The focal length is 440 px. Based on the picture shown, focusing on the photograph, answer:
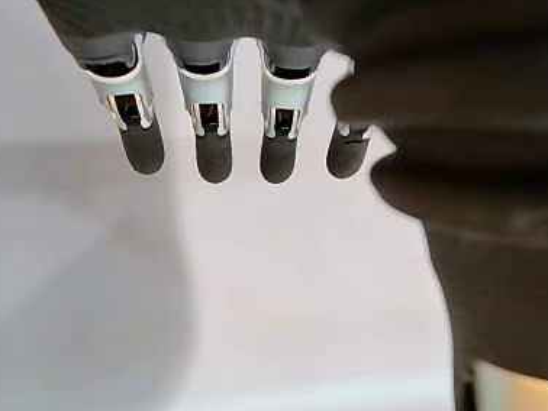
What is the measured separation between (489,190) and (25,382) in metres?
0.670

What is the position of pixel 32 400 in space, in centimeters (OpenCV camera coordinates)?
(-33.0, 26.7, 57.2)

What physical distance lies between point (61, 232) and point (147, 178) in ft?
0.468

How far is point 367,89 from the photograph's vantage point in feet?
0.258

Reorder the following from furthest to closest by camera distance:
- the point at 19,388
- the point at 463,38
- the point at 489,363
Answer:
the point at 19,388 > the point at 489,363 > the point at 463,38

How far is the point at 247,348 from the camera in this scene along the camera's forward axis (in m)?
0.687

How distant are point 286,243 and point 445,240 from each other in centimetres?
65.0

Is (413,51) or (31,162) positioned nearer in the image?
(413,51)

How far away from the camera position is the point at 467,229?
0.237ft

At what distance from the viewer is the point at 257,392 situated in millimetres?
686

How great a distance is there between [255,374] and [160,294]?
202 millimetres

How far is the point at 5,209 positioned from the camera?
1.928ft

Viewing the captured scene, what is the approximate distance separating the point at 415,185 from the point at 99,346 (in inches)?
24.90

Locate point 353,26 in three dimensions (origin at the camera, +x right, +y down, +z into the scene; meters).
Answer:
(0.014, -0.031, 0.081)

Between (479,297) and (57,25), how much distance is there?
105mm

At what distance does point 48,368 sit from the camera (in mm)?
583

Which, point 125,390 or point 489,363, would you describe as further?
point 125,390

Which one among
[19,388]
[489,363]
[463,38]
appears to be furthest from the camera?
[19,388]

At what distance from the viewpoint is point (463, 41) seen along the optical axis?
0.216ft

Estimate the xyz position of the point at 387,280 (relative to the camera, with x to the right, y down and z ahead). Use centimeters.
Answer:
(20.4, 13.4, 78.6)

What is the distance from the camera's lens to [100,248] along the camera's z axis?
2.050ft

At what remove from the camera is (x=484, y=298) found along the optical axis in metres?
0.079

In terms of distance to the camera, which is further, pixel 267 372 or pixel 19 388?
pixel 267 372
